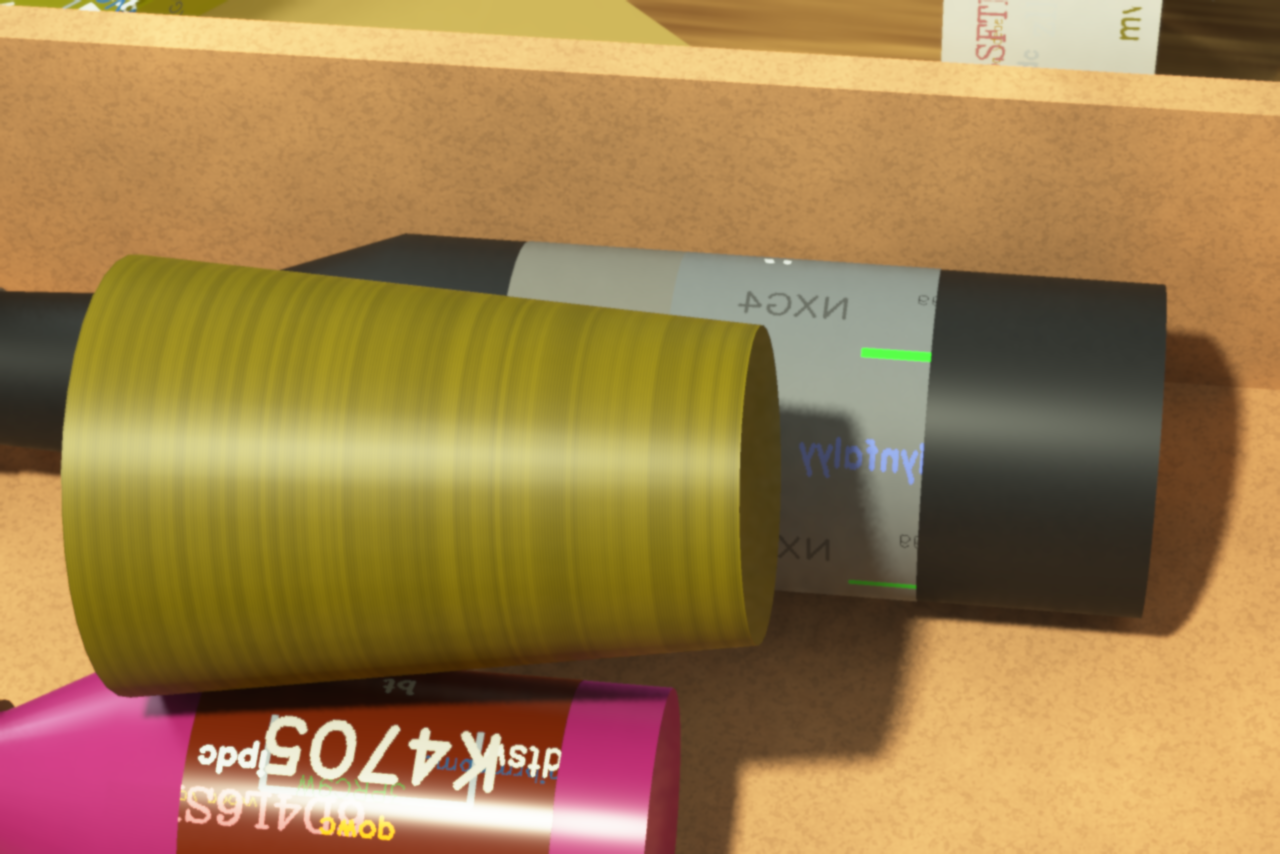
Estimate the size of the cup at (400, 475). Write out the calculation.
Real size ≈ 11.3 cm
Edge pixels: (61, 475), (780, 475)
Size in the image = 780 − 61 = 719 px
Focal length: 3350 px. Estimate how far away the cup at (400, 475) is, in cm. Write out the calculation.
Distance = focal length × real size ÷ size in the image = 3350 × 11.3 ÷ 719 = 52.6 cm
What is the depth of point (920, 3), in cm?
73.4
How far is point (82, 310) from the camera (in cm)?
61.2
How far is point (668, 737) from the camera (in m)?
0.552
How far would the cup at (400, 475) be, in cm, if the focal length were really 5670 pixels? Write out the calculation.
Distance = focal length × real size ÷ size in the image = 5670 × 11.3 ÷ 719 = 89.1 cm
